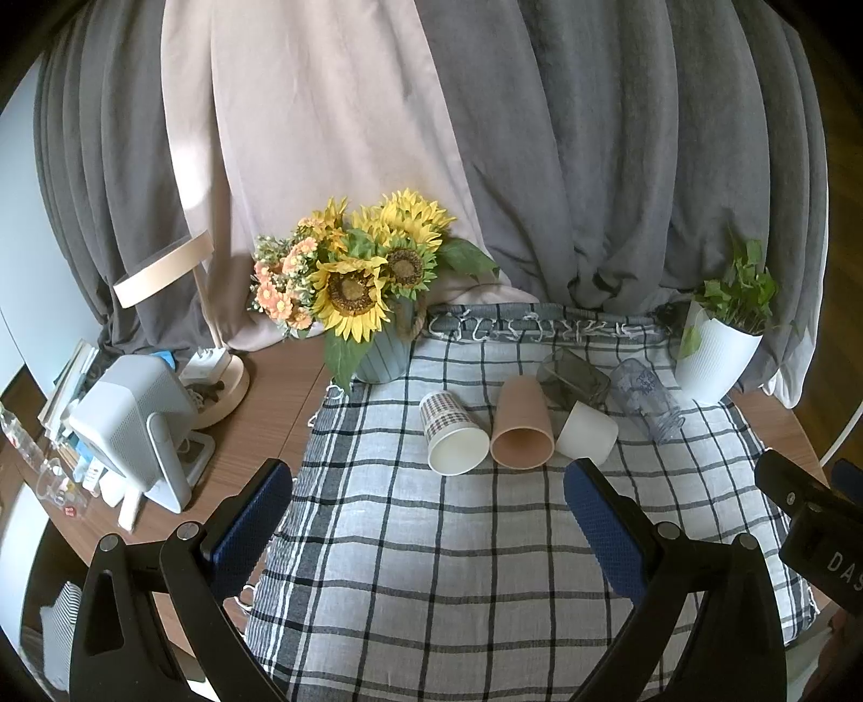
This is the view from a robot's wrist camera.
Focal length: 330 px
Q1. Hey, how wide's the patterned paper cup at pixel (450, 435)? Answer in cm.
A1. Maybe 6.4 cm.

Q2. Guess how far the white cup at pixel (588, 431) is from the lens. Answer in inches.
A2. Estimated at 13.6 in.

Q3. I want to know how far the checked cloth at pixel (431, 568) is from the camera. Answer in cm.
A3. I'd say 29.7 cm.

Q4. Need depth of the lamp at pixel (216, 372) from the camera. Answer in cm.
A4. The depth is 51.3 cm.

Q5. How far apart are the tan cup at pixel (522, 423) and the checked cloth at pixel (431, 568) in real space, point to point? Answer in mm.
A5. About 183 mm, straight-line.

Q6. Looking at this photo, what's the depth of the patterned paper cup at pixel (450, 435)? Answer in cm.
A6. It's 35.2 cm away.

